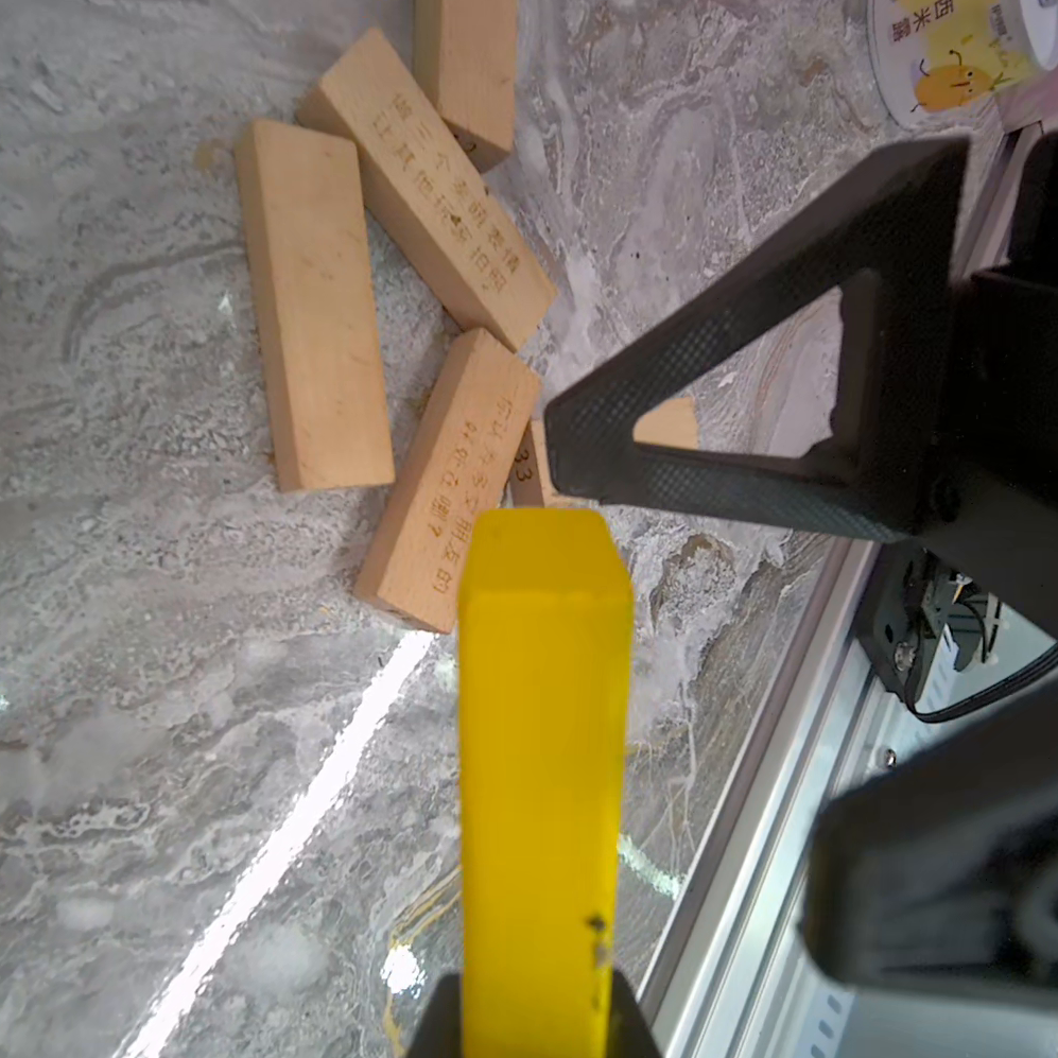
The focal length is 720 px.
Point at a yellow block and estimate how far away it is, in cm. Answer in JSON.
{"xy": [543, 647], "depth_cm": 5.8}
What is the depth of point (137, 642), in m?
0.155
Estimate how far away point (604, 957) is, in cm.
6.8
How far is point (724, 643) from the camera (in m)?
0.290
